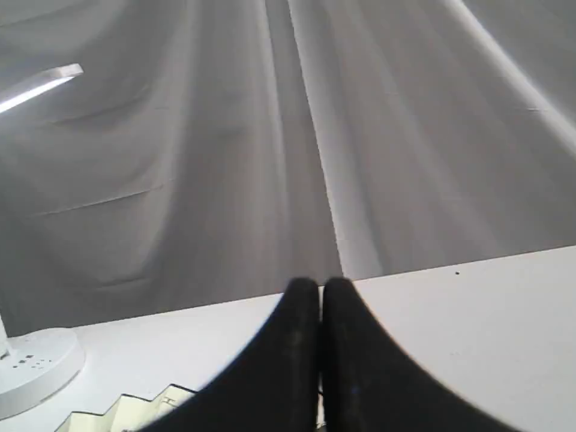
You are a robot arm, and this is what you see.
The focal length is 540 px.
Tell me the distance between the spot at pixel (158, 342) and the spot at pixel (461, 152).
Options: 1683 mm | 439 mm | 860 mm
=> 860 mm
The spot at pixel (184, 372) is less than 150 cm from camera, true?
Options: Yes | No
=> Yes
